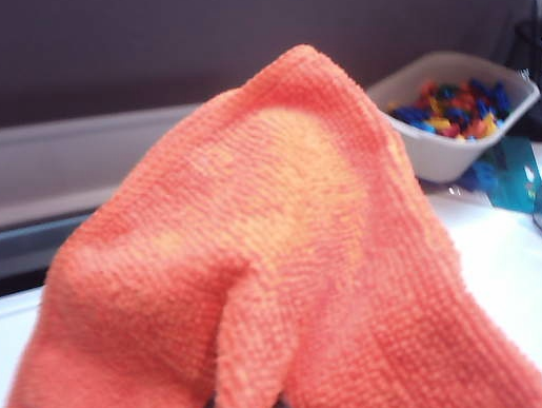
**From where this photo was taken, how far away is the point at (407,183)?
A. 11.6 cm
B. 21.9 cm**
A.

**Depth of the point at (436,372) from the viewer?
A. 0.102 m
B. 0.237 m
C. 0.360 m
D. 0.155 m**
A.

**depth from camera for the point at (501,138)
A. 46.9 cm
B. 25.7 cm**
A.

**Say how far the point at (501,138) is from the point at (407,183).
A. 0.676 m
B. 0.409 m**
B.

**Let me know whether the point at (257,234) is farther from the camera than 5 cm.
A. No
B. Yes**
B.

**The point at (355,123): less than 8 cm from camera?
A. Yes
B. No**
B.

